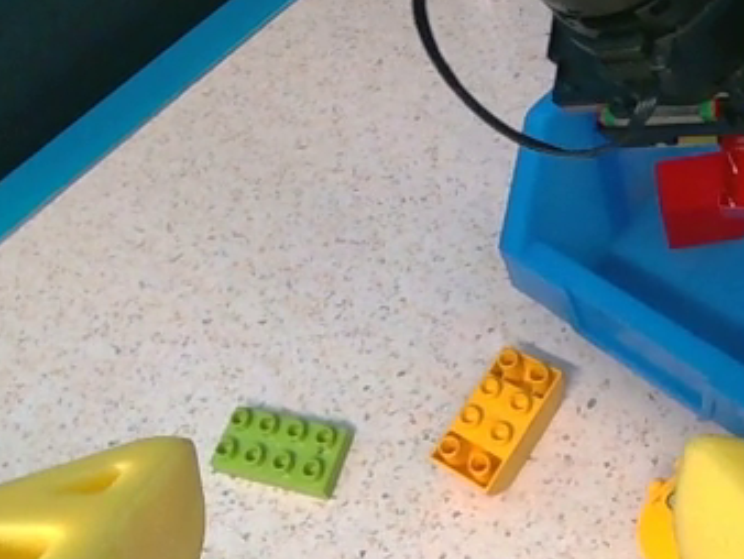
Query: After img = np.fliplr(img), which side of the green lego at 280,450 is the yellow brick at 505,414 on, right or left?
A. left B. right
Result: A.
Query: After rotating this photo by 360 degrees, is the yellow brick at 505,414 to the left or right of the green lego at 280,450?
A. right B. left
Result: A.
